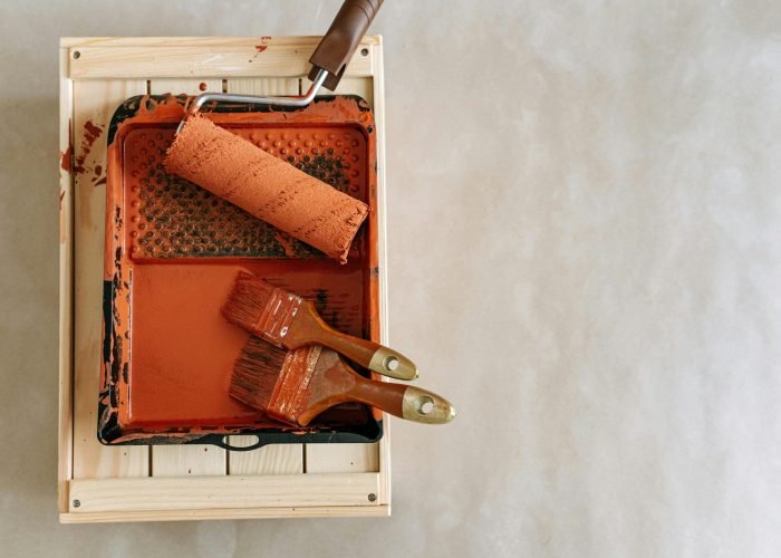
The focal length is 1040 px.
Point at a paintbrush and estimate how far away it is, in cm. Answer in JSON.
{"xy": [321, 385], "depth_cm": 91.4}
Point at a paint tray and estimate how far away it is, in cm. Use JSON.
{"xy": [205, 262], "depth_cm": 95.0}
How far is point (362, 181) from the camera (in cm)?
95.7
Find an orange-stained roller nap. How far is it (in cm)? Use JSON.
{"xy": [266, 188], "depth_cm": 91.8}
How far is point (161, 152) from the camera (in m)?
0.950
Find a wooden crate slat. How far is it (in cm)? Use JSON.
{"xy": [64, 286], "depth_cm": 94.9}
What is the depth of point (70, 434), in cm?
95.1
